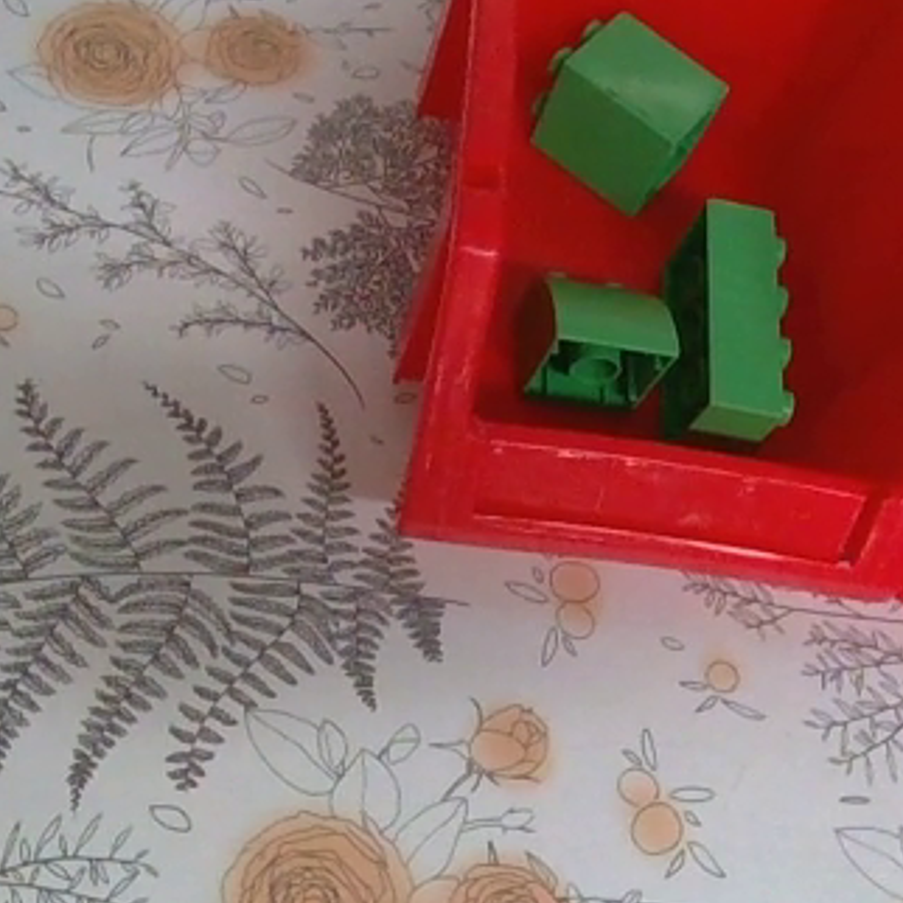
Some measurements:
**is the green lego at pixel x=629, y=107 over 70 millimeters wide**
nope

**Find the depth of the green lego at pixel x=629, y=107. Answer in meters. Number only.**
0.294

